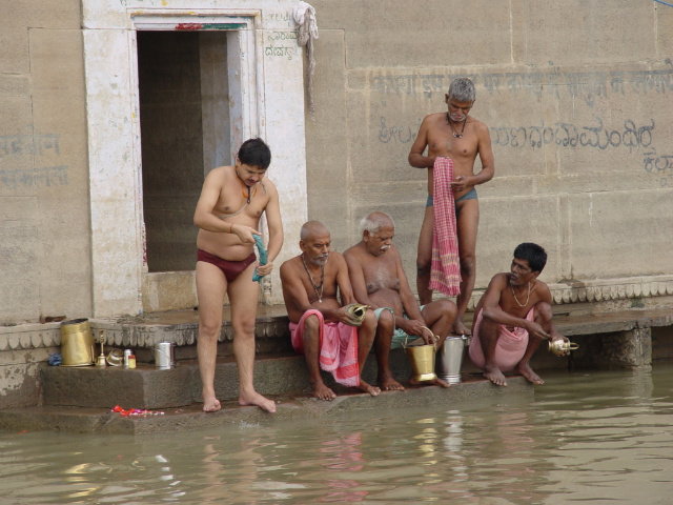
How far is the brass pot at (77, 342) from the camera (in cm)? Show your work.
Endpoints: (77, 318), (77, 366)
Actual size ≈ 32.8 cm
Apparent size = 366 - 318 = 48 px
Focal length ≈ 2360 px
Depth = focal length * actual size / apparent size = 2360 * 32.8 / 48 = 1612.7 cm
